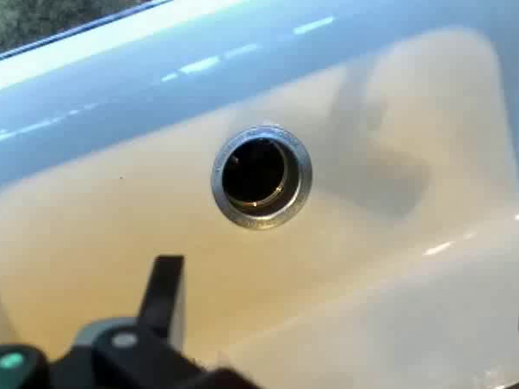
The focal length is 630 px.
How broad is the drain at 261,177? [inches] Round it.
It measures about 4 inches.
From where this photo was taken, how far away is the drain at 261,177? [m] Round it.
I'd estimate 0.70 metres.
